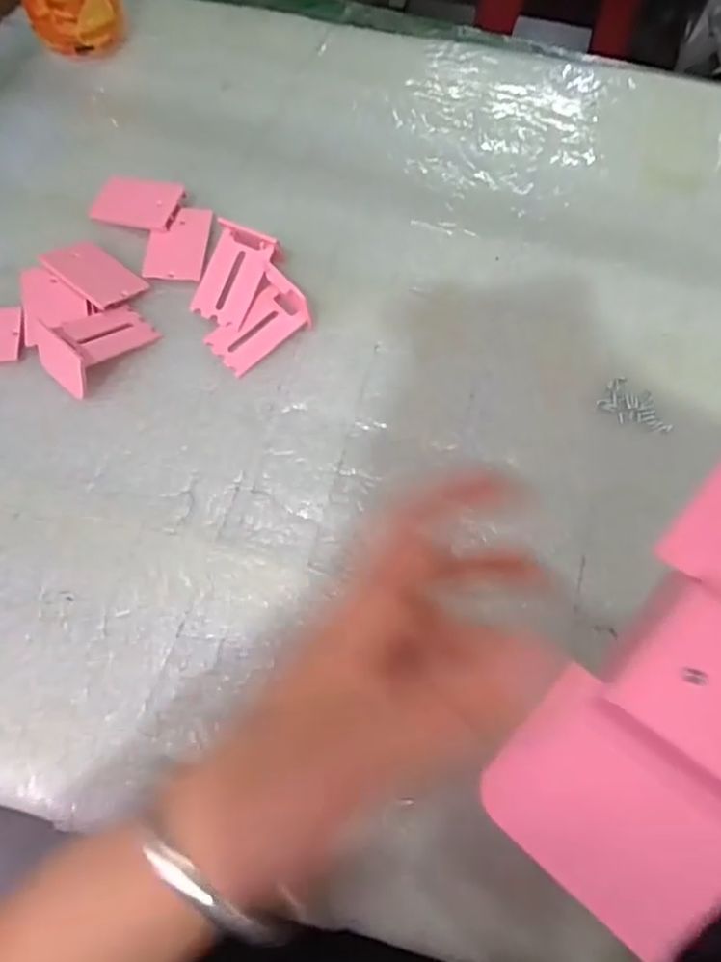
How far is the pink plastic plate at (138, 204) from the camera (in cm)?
38.6
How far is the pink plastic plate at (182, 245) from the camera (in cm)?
38.2
